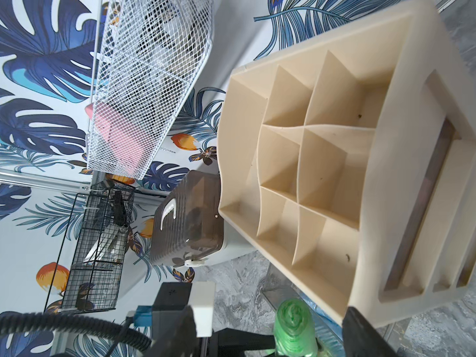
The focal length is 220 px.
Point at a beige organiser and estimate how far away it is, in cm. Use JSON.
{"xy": [363, 134], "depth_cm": 12.3}
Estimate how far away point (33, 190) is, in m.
0.706
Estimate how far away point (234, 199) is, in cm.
28.7
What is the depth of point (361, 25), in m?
0.119
